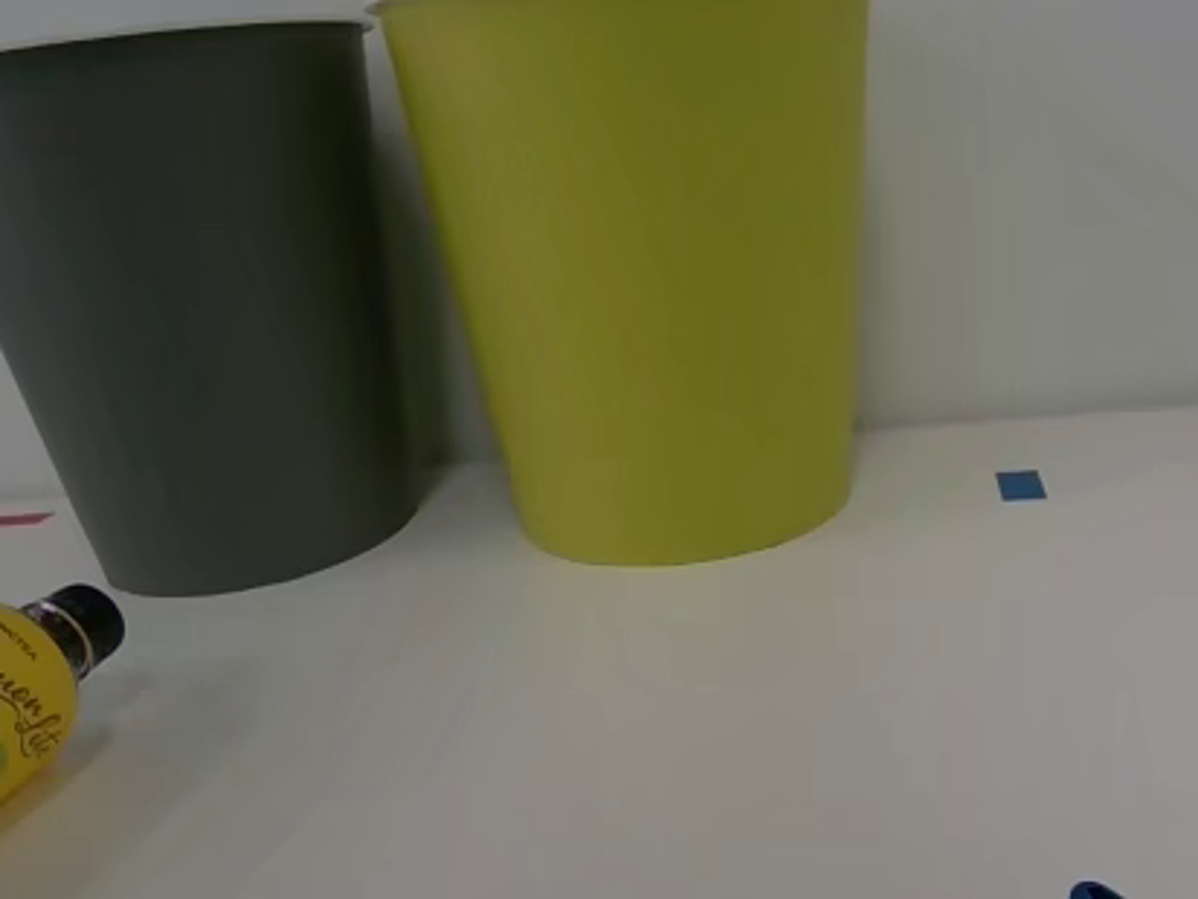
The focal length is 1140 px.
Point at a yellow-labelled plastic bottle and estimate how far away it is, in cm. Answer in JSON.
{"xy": [4, 720], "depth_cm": 34.5}
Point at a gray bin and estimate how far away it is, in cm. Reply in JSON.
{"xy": [213, 294], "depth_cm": 46.5}
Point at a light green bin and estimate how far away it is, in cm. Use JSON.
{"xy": [662, 250], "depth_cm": 42.4}
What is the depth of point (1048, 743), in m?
0.33
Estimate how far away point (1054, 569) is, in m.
0.43
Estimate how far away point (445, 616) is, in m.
0.47
